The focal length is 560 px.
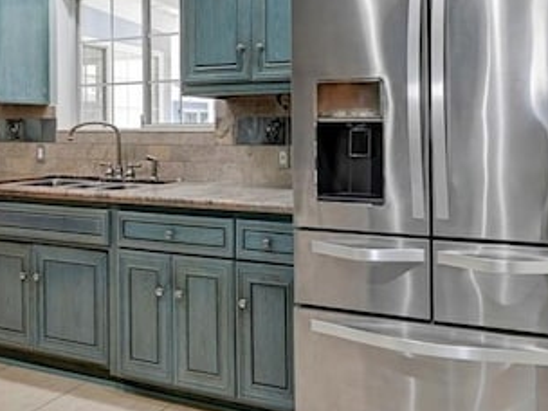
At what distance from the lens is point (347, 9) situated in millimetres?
1700

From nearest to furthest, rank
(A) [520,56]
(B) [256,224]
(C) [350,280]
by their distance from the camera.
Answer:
(A) [520,56], (C) [350,280], (B) [256,224]

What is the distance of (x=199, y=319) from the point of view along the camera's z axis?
96.6 inches

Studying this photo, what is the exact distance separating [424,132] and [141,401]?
1894 mm

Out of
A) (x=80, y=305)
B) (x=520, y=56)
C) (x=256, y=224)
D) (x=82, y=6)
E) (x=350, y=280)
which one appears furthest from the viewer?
(x=82, y=6)

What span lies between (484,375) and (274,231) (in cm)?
99

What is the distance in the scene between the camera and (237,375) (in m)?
2.37

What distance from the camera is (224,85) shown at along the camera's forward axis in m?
2.76

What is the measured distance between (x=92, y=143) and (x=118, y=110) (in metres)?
0.27

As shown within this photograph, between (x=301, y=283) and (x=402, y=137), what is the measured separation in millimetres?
598

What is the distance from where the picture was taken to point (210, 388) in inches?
96.9

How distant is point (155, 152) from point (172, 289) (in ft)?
3.85

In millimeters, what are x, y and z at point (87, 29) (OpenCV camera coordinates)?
(-1198, -1165, 3865)

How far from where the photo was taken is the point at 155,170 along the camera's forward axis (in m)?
3.41

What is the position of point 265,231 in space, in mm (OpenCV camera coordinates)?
(-21, 101, 2261)

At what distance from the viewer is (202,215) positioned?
241cm

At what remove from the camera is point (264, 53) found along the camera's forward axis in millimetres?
2615

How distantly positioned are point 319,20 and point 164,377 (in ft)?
5.52

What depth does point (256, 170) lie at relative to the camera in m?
3.08

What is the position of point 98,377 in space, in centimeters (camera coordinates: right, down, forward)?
(-83, 83, 296)

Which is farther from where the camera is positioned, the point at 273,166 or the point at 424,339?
the point at 273,166

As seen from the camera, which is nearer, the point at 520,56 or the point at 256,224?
the point at 520,56

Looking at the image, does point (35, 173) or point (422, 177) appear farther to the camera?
point (35, 173)
